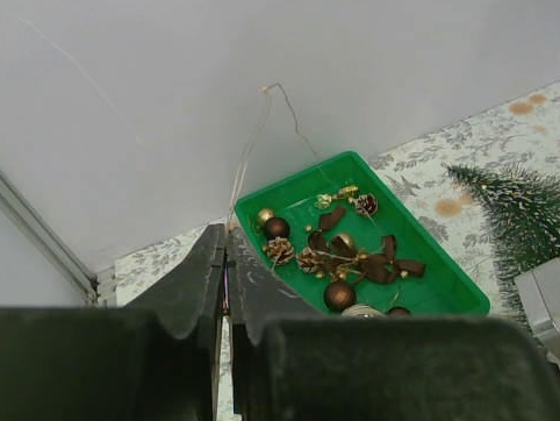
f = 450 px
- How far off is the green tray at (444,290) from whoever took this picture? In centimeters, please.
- 64.9 cm
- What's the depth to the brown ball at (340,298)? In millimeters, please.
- 653 mm
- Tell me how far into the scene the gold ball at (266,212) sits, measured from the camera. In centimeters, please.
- 82.6 cm
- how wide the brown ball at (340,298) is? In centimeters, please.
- 4.6 cm
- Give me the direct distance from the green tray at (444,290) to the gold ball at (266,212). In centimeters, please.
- 31.6 cm
